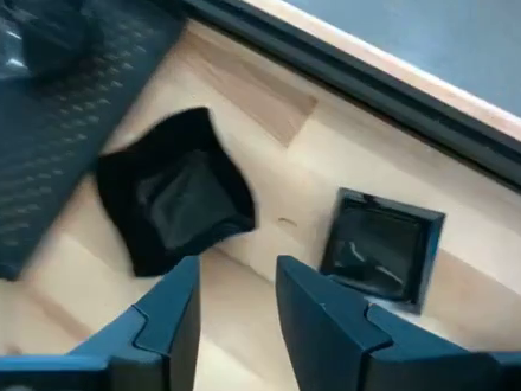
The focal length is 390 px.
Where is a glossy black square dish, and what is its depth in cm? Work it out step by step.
Position in the image: (381, 247)
Edge pixels: (328, 236), (432, 263)
Apparent size = sqrt((432 - 328)^2 + (263 - 236)^2) = 107 px
Real size: about 6.1 cm
Depth = focal length * real size / apparent size = 390 * 6.1 / 107 = 22.2 cm
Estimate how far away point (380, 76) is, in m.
0.239
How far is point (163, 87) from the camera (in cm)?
28.2
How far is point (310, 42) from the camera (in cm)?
25.0
